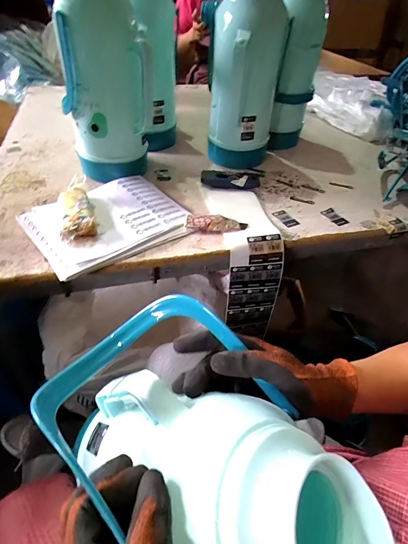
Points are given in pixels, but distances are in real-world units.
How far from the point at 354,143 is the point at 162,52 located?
63.2cm

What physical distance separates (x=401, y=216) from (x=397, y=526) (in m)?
0.611

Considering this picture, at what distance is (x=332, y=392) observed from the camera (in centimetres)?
29.4

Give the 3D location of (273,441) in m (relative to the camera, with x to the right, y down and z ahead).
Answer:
(0.048, 0.115, 0.214)

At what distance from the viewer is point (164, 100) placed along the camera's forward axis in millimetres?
759

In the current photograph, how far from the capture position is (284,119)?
2.721 feet

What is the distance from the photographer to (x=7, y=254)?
20.05 inches

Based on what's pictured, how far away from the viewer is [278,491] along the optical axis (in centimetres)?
18.9

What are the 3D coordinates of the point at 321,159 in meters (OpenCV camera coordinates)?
(0.321, -0.307, 0.817)

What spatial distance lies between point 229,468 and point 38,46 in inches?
67.90

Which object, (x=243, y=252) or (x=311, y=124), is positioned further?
(x=311, y=124)

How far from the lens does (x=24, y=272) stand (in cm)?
47.8

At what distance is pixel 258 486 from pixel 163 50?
0.812 metres

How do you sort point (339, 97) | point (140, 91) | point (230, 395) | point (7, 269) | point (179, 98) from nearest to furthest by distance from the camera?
point (230, 395), point (7, 269), point (140, 91), point (339, 97), point (179, 98)

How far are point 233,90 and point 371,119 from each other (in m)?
0.524

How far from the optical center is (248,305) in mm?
637

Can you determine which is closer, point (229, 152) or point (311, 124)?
point (229, 152)

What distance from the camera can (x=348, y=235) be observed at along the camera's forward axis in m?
0.608

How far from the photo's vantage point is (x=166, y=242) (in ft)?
1.821

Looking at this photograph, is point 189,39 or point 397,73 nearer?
point 397,73

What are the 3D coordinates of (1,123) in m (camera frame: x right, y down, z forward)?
(-0.785, -0.577, 1.151)

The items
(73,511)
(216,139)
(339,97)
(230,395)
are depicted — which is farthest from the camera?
(339,97)

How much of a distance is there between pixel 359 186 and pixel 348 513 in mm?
704
